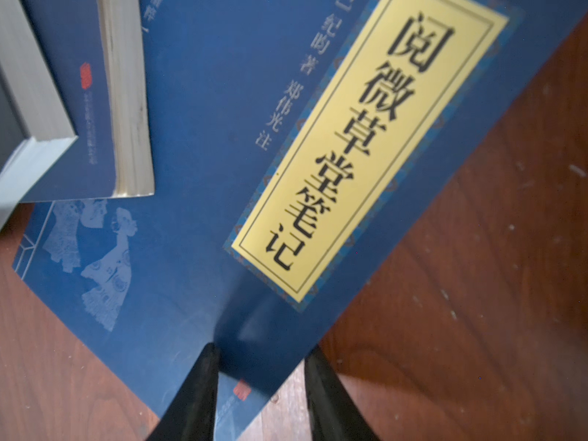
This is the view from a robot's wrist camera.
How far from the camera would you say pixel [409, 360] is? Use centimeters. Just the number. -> 9.3
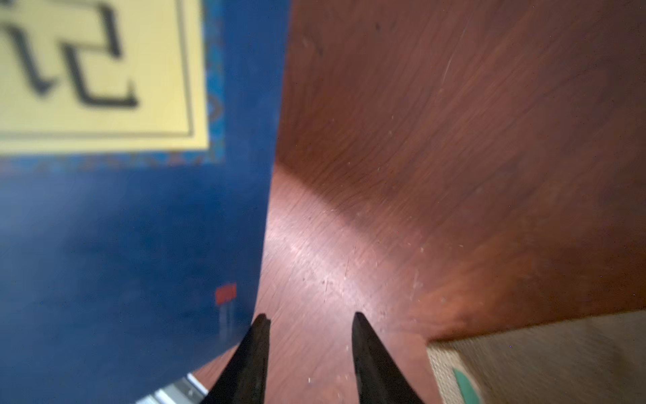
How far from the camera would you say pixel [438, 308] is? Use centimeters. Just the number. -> 15.5
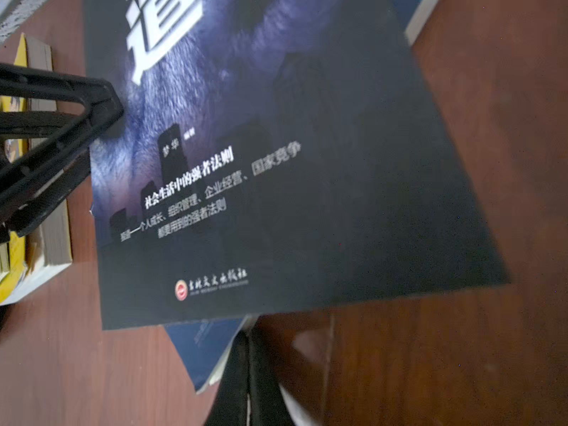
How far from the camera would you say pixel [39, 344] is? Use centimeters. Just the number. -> 17.9
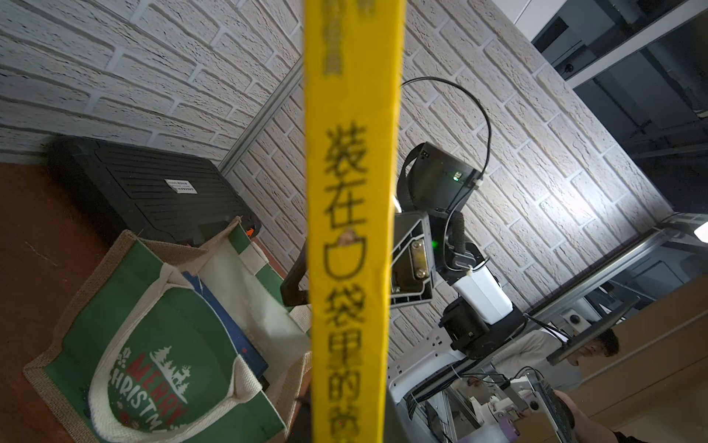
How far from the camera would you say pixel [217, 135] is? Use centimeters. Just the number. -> 73.9
